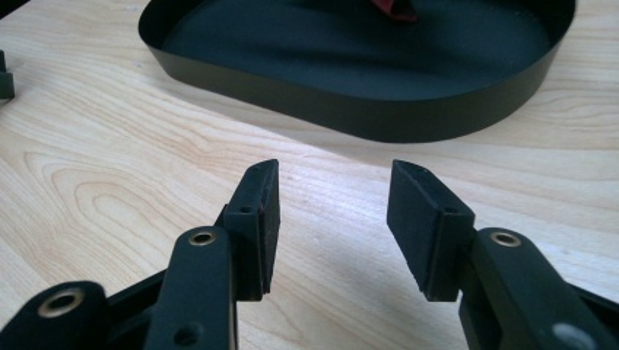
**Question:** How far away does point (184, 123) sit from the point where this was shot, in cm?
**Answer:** Maybe 21.1 centimetres.

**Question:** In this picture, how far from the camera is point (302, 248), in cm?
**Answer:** The camera is 14.3 centimetres from point (302, 248).

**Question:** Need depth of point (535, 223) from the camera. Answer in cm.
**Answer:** It's 12.7 centimetres away.

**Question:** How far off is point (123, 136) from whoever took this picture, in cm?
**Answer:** Close to 21.8 centimetres.

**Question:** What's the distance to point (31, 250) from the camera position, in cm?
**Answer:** Maybe 17.7 centimetres.

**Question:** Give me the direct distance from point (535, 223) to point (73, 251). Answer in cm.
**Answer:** approx 22.4 centimetres

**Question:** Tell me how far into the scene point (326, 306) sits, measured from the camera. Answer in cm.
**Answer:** It's about 12.7 centimetres away.

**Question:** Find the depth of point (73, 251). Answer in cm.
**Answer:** 17.0 centimetres, roughly.

